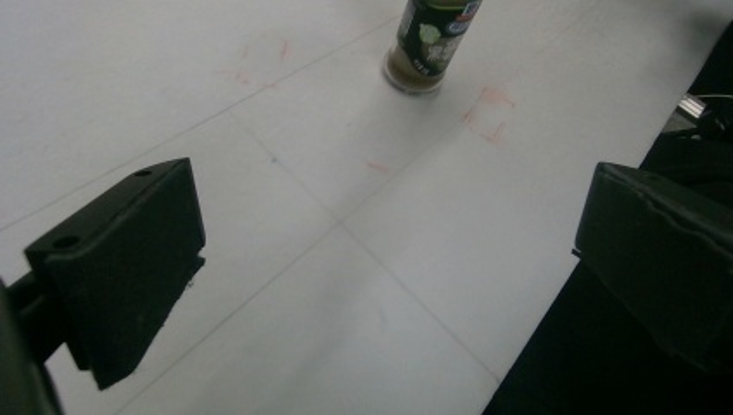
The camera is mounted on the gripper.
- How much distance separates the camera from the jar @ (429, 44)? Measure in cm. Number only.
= 21.4
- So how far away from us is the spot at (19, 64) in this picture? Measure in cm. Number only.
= 19.5
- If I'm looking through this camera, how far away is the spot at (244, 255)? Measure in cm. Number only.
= 17.5
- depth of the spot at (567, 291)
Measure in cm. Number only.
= 20.3
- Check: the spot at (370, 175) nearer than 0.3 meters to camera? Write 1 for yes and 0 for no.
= 1
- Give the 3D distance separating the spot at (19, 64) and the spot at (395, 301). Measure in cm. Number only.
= 22.9
